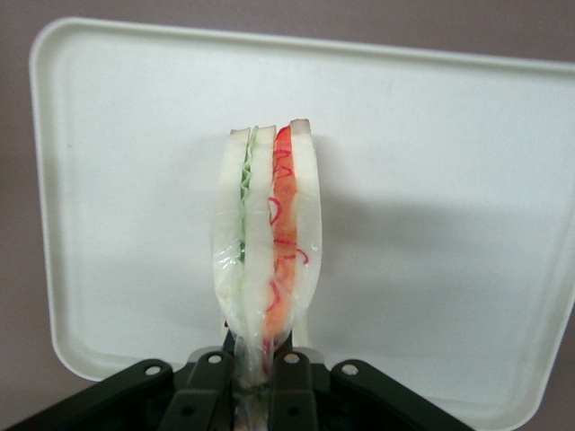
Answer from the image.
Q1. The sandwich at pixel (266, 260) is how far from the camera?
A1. 13.5cm.

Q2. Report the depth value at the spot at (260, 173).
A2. 15.7cm.

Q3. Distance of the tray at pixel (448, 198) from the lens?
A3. 23.9cm.

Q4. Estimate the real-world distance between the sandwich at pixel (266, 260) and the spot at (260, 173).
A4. 4.3cm.

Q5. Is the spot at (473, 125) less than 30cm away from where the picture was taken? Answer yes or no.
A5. Yes.

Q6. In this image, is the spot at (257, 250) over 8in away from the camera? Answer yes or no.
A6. No.

